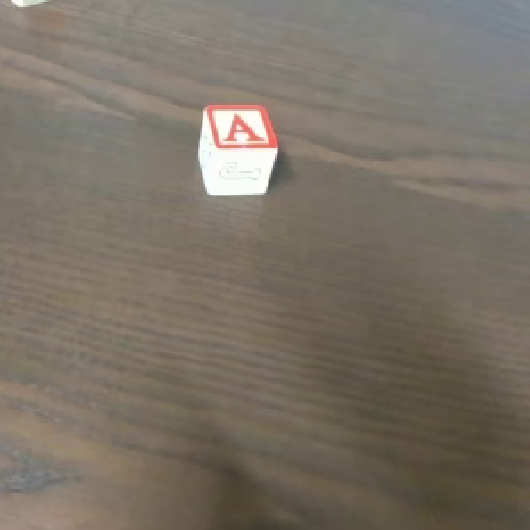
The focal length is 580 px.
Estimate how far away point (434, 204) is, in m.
0.302
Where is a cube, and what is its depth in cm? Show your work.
Location: (236, 138)
Endpoints: (238, 106), (238, 193)
Span in the image = 193 - 106 = 87 px
True span: about 4.0 cm
Distance = focal length * true span / span in the image = 580 * 4.0 / 87 = 26.7 cm
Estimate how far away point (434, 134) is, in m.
0.337
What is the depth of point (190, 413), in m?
0.212
